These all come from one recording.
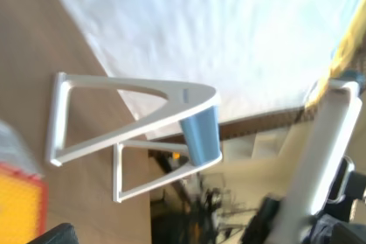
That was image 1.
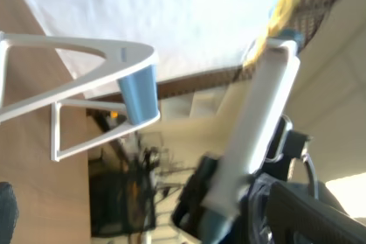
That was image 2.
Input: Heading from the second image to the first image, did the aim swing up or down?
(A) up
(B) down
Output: A
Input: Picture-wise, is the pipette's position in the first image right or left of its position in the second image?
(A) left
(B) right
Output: B
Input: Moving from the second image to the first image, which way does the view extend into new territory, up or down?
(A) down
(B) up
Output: B
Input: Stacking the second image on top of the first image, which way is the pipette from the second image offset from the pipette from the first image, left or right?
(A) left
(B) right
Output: A
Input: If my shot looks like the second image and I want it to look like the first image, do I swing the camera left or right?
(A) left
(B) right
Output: A
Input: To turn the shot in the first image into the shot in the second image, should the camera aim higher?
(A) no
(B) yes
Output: A
